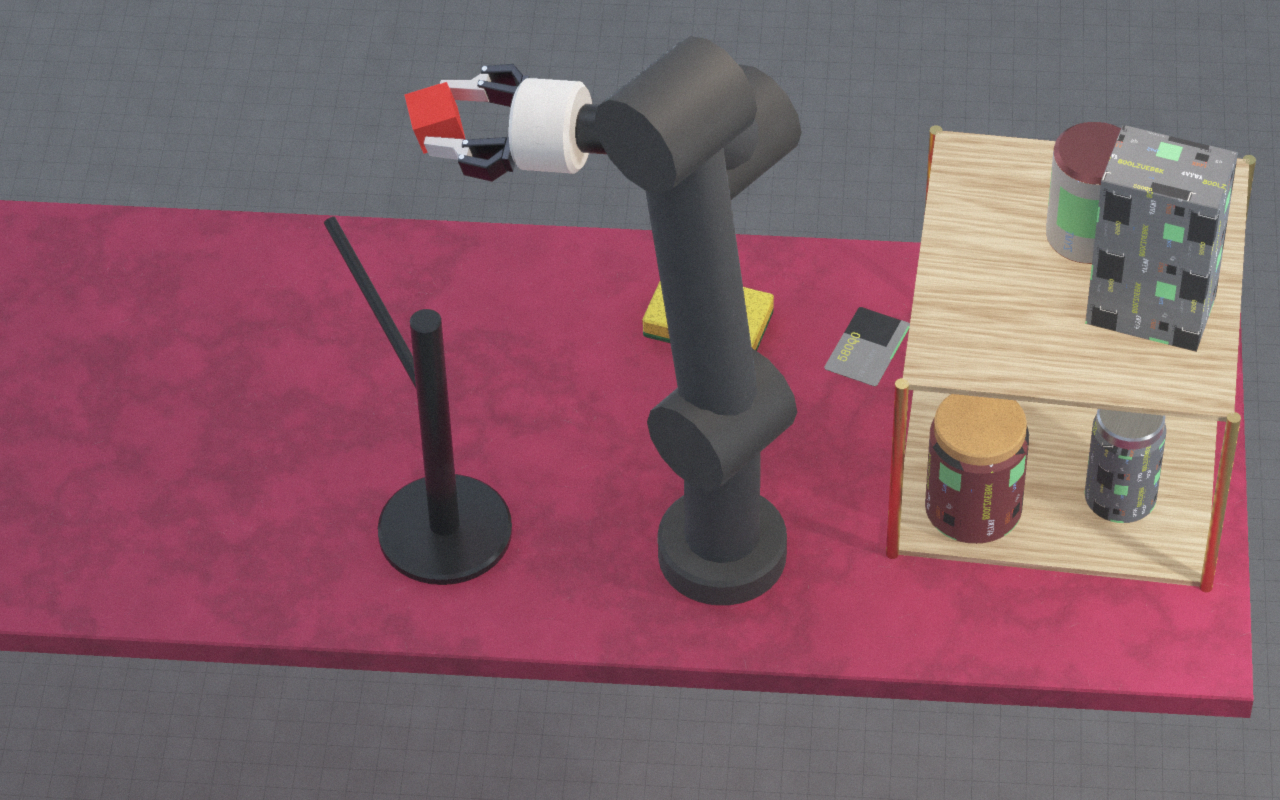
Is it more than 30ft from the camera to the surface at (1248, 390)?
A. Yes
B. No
B.
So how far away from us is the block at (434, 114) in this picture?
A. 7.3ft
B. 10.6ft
B.
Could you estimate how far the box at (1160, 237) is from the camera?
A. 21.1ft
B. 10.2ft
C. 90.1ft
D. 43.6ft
B.
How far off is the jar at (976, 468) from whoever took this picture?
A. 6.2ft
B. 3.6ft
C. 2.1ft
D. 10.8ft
D.
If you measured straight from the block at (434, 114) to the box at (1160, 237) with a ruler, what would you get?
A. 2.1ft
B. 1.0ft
A.
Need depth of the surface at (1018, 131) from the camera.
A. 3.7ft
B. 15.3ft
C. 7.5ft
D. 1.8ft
B.
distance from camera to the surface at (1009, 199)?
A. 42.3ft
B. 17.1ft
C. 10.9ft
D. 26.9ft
C.
